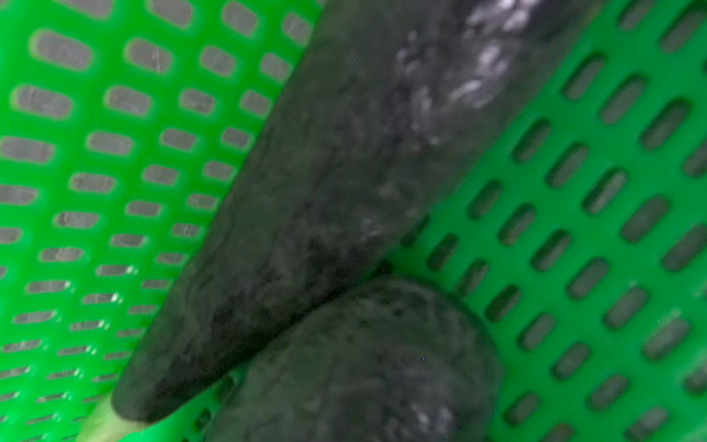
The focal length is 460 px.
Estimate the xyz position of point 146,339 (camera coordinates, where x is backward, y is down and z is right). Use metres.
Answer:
(-0.097, 0.025, -0.047)

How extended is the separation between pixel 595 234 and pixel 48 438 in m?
0.129

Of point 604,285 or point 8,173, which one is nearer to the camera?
point 8,173

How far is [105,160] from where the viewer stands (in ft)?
0.238

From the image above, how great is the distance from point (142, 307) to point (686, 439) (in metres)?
0.102

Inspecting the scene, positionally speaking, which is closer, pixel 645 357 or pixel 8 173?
pixel 8 173

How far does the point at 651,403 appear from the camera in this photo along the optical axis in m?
0.083

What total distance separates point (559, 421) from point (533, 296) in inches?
0.81

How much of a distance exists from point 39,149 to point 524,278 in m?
0.082

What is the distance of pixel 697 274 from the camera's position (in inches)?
3.15

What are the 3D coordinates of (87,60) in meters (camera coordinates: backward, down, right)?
(-0.061, -0.022, -0.038)

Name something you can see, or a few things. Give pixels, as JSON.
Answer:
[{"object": "eggplant", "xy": [333, 424]}]

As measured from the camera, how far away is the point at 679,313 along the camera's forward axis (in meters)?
0.081

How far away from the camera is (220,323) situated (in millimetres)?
83

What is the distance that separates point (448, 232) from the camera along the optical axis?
0.302 ft

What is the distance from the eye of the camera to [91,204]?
0.248 ft

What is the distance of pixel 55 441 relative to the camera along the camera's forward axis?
109 mm
